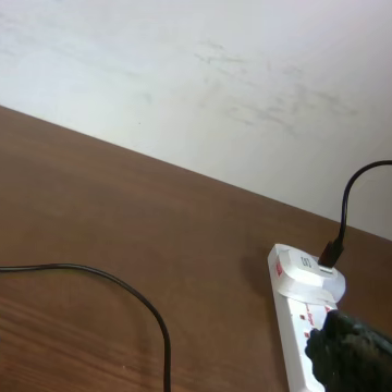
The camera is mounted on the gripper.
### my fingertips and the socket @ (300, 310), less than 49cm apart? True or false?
true

